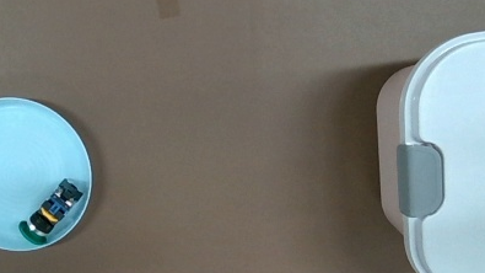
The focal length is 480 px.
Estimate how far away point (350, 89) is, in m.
0.55
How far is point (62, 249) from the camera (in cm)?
59.3
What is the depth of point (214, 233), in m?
0.58
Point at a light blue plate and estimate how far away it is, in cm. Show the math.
Location: (9, 150)
Opposite edges: (14, 98), (14, 250)
Size in the image = 250 - 98 = 152 px
Actual size ≈ 18.3 cm
Distance = focal length * actual size / size in the image = 480 * 18.3 / 152 = 57.8 cm
